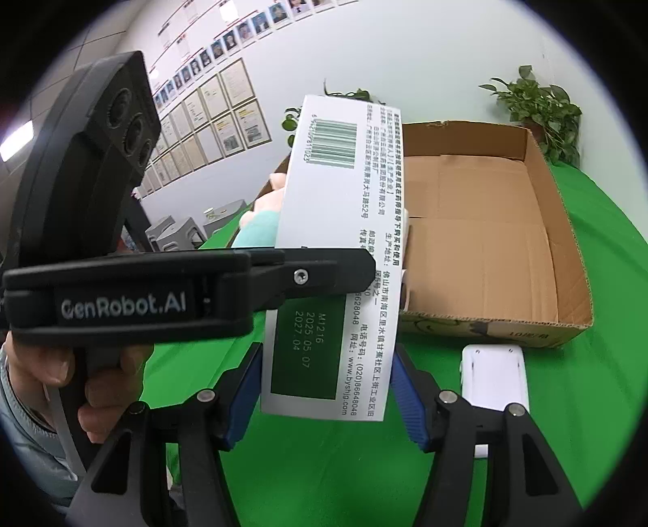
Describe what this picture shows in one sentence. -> A hand-held black gripper holds a white and green printed package above a green-covered table, with an open cardboard box, a white object and a leafy plant behind it.
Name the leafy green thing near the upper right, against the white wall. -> A potted plant
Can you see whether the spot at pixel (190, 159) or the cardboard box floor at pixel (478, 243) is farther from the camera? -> spot at pixel (190, 159)
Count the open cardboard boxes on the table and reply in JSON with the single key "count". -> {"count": 1}
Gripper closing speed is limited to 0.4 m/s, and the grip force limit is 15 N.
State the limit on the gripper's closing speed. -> 0.4 m/s
